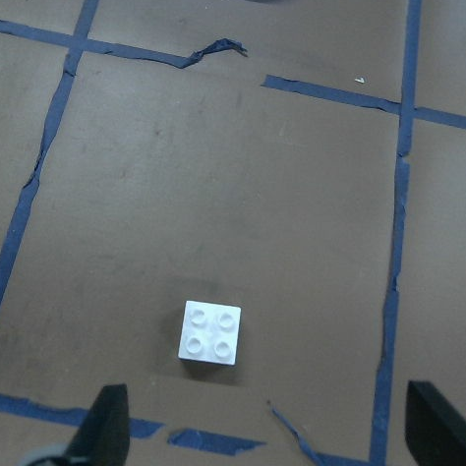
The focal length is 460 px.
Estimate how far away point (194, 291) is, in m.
0.28
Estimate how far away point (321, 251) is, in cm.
29.4
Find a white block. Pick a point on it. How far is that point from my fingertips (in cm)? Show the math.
Where the fingertips would meet: pixel (264, 394), depth ≈ 16.0 cm
White block: pixel (210, 323), depth ≈ 25.7 cm
Forward = object depth - fingertip depth = 25.7 - 16.0 = 9.7 cm
Right of the fingertips ≈ -2.3 cm
Down from the fingertips ≈ -0.5 cm
Straight-line distance = √(forward² + right² + down²) = √(9.7² + (-2.3)² + (-0.5)²) = 10.0 cm
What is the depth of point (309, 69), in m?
0.33
